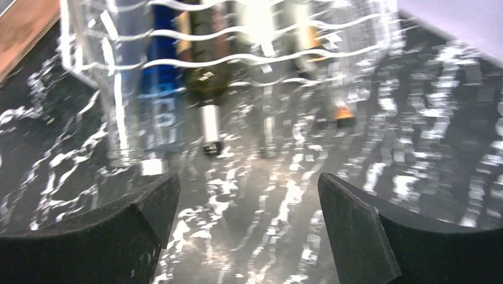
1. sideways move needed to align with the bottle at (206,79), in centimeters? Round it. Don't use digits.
left: six centimetres
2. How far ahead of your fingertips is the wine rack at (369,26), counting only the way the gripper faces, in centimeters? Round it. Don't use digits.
twenty-five centimetres
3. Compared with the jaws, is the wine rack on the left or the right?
right
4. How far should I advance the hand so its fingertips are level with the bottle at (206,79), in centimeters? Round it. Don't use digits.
twenty-two centimetres
